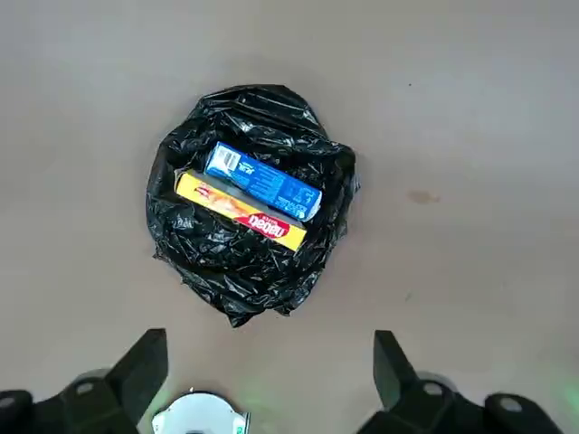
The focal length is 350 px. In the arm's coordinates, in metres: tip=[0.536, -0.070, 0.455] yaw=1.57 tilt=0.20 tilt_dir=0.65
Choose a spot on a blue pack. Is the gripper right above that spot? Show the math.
Blue pack: at (262, 183)
Going straight down, the gripper lands at: (257, 183)
Error right in the image: about 0.007 m
Error up in the image: about 0.000 m
Image right, in the arm's axes = (cos(yaw), sin(yaw)) = (cos(1.57), sin(1.57)) = (0.001, 1.000)
Image up, in the arm's axes = (-sin(yaw), cos(yaw)) = (-1.000, 0.001)
Move = error right * image right + error up * image up = 0.007 * (0.001, 1.000) + 0.000 * (-1.000, 0.001) = (0.000, 0.007) m
Target = tip + move = (0.536, -0.070) + (0.000, 0.007) = (0.536, -0.063) m
Length of the move = sqrt(0.000^2 + 0.007^2) = 0.007 m
Lined up (within 0.02 m)? 0.007 < 0.02, so yes
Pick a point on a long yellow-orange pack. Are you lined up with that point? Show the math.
Long yellow-orange pack: at (240, 211)
Going straight down, the gripper lands at: (257, 183)
Error right in the image: about -0.028 m
Error up in the image: about -0.034 m
Image right, in the arm's axes = (cos(yaw), sin(yaw)) = (cos(1.57), sin(1.57)) = (0.001, 1.000)
Image up, in the arm's axes = (-sin(yaw), cos(yaw)) = (-1.000, 0.001)
Move = error right * image right + error up * image up = -0.028 * (0.001, 1.000) + (-0.034) * (-1.000, 0.001) = (0.034, -0.028) m
Target = tip + move = (0.536, -0.070) + (0.034, -0.028) = (0.570, -0.098) m
Length of the move = sqrt(0.034^2 + (-0.028)^2) = 0.044 m
Lined up (within 0.02 m)? 0.044 >= 0.02, so no
